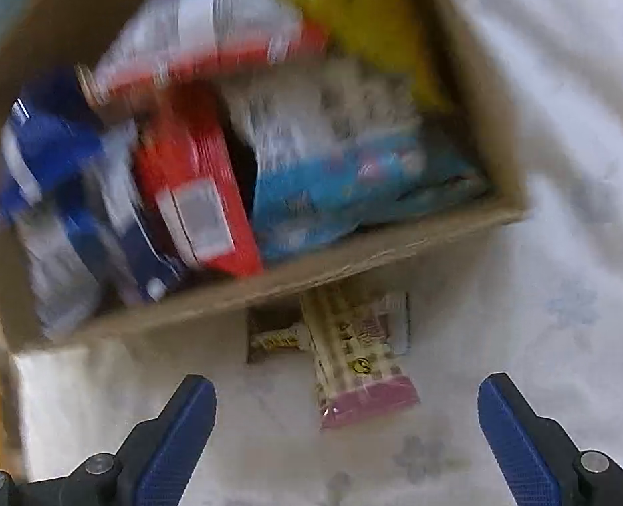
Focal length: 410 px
Q1. Point (472, 252) is less than 40 cm from camera, true?
A1. yes

Q2. Where in the image do you see the open cardboard box, and how far from the camera (in centimetres)?
A2. (377, 262), 11.4 cm

Q3. Less than 25 cm between the lens and the red pack at (200, 195)?
A3. yes

Q4. Which one is farther, camera-wise: point (163, 314) or point (216, 480)?
A4. point (216, 480)

